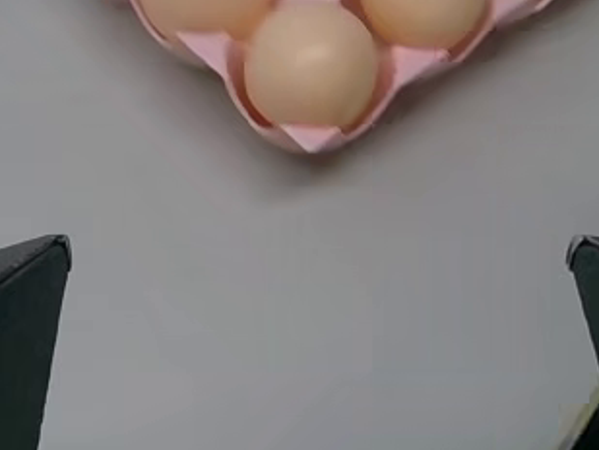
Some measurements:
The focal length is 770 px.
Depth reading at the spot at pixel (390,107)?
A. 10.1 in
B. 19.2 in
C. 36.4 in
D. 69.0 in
A
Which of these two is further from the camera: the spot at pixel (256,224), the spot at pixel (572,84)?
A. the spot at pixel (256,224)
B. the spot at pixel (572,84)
B
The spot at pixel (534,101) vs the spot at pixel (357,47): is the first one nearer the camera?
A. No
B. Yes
A
